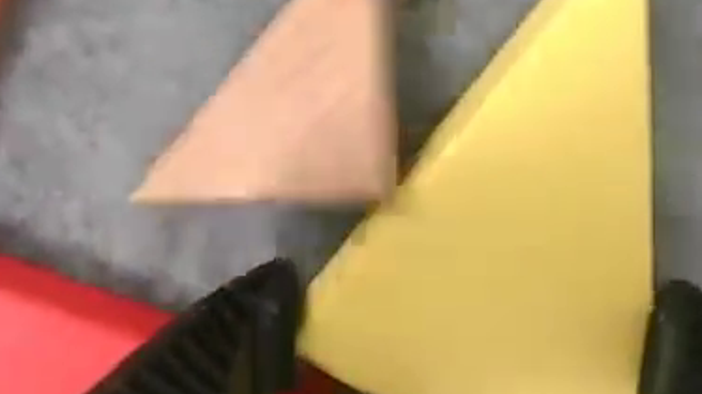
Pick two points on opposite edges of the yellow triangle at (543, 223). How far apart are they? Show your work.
Actual span ≈ 3.6 cm
Edge pixels: (365, 223), (650, 223)
Apparent span = 650 - 365 = 285 px
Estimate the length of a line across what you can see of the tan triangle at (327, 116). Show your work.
Actual span ≈ 2.4 cm
Edge pixels: (248, 50), (395, 173)
Apparent span = √((395 - 248)² + (173 - 50)²) = 192 px
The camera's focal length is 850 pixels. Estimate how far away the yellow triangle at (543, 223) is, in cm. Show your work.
Depth = focal length · actual span / apparent span = 850 · 3.6 / 285 = 10.7 cm
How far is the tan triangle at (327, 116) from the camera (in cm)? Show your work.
Depth = focal length · actual span / apparent span = 850 · 2.4 / 192 = 10.6 cm
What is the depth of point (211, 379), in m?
0.100
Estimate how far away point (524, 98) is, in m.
0.103
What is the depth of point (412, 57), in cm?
11.2
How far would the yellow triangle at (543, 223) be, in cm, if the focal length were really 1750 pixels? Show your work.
Depth = focal length · actual span / apparent span = 1750 · 3.6 / 285 = 22.1 cm
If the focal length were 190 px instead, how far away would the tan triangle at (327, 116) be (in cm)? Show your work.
Depth = focal length · actual span / apparent span = 190 · 2.4 / 192 = 2.4 cm
